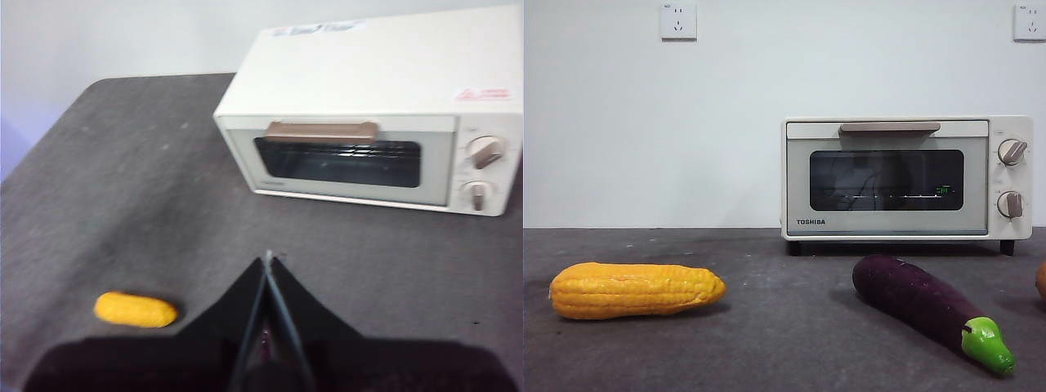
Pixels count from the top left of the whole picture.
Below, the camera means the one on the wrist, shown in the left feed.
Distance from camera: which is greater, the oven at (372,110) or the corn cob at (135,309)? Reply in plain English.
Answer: Between the oven at (372,110) and the corn cob at (135,309), the greater distance from the camera belongs to the corn cob.
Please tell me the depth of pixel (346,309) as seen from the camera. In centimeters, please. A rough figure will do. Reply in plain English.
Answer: Pixel (346,309) is at a depth of 49 centimeters.
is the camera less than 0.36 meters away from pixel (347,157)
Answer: No
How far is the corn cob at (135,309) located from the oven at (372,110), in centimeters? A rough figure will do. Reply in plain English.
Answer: The distance from the corn cob at (135,309) to the oven at (372,110) is 42 centimeters.
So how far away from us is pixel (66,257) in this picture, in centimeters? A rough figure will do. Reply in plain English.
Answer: The camera sees pixel (66,257) at a depth of 68 centimeters.
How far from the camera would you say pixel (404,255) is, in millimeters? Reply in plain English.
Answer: The distance between the lens and pixel (404,255) is 513 millimeters.
